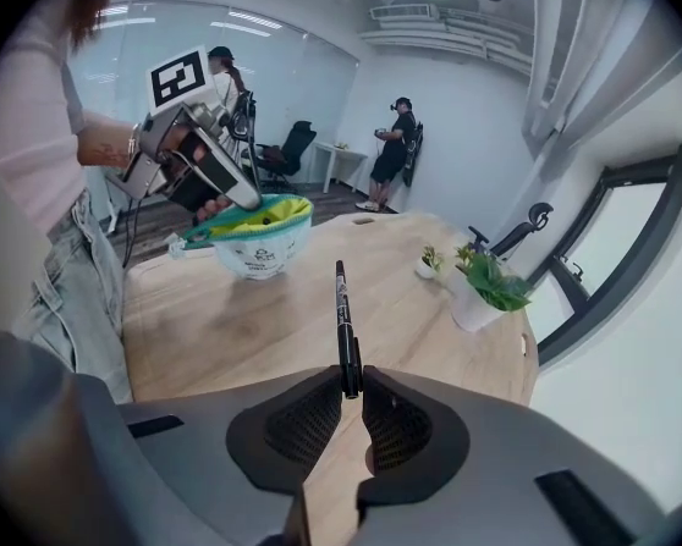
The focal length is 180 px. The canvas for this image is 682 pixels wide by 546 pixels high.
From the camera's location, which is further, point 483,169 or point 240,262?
point 483,169

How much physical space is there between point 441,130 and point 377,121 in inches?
44.88

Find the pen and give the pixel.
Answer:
[344, 316]

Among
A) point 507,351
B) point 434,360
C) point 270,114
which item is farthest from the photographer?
point 270,114

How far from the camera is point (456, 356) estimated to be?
0.304 meters

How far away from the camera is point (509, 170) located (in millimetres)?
1619

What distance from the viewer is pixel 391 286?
417 millimetres

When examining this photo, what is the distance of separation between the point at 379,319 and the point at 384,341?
0.046m

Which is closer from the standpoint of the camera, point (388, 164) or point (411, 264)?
point (411, 264)

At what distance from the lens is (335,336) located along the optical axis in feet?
0.931

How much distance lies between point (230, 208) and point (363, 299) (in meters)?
0.274

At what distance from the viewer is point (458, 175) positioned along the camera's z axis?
210.6cm

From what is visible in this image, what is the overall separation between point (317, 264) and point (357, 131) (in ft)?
11.837

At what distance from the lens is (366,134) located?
9.288 feet

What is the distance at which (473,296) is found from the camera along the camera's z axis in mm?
326

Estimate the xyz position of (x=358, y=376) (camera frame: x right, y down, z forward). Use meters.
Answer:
(0.011, 0.067, 0.108)

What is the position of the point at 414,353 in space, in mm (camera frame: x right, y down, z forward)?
(129, 142, 292)

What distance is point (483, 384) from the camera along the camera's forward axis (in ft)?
0.864
